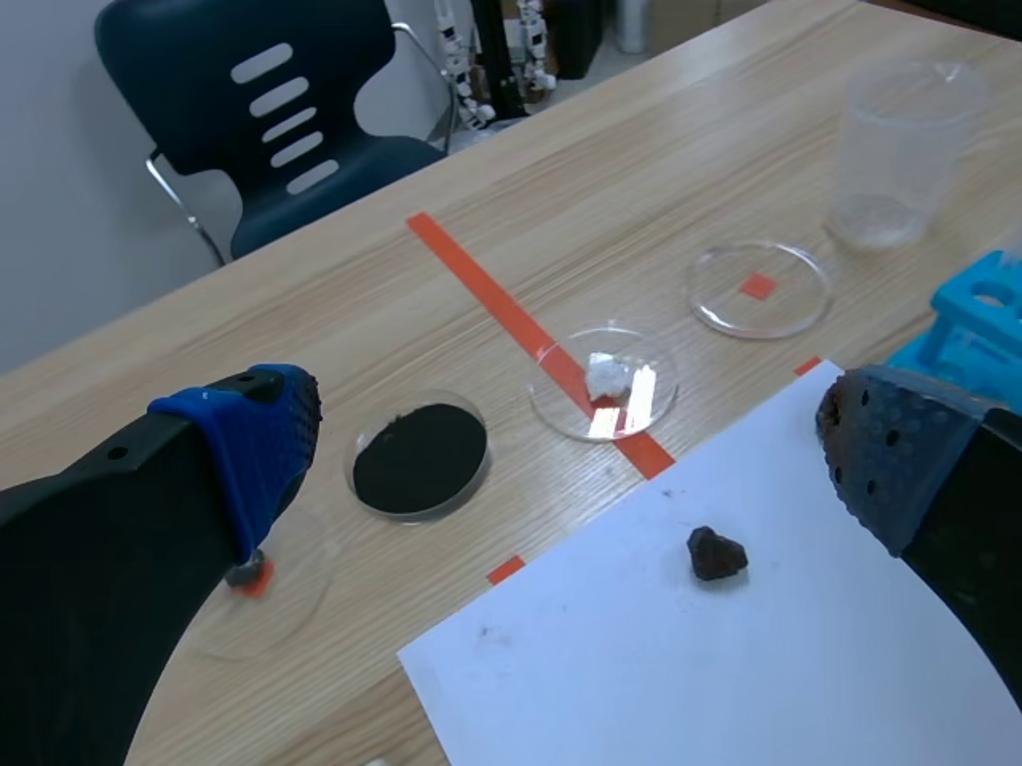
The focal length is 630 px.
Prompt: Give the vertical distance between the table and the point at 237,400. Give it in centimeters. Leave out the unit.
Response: 24.9

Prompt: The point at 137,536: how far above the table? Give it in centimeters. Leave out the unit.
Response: 25.4

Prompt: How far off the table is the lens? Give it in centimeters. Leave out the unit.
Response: 31.3

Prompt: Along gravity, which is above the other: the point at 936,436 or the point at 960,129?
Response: point at 936,436

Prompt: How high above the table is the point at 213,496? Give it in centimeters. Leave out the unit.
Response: 24.3

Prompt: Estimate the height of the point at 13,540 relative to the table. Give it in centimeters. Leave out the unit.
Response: 26.8

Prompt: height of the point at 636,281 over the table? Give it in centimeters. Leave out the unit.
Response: 0.0

